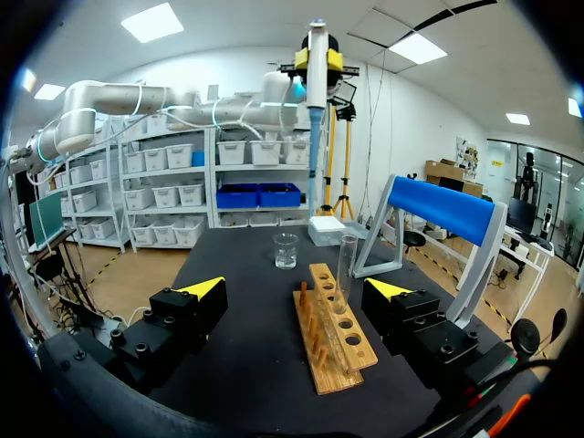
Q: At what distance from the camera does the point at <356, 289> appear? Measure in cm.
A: 42.1 cm
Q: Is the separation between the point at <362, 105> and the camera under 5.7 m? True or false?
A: true
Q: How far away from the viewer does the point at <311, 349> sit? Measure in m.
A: 0.251 m
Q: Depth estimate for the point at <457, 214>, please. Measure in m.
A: 0.232 m
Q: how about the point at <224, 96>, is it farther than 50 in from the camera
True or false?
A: true
